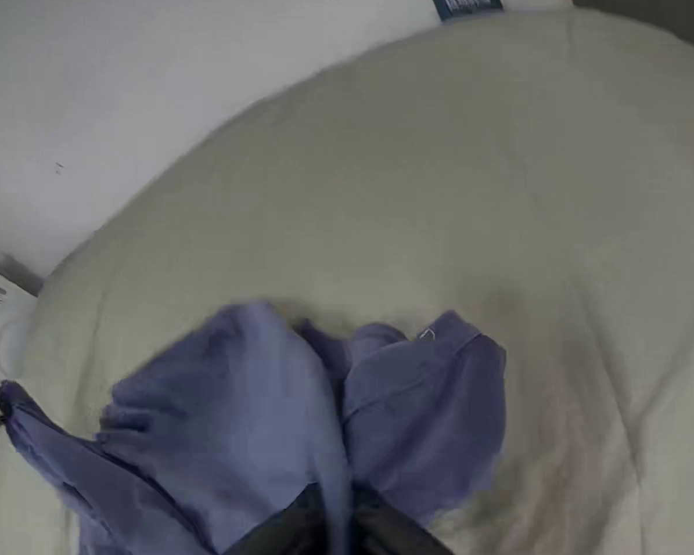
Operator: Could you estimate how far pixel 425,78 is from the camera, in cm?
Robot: 45.6
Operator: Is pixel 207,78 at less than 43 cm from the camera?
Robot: no
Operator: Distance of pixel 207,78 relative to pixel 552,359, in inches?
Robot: 37.6
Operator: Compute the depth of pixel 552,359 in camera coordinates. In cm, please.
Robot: 17.3
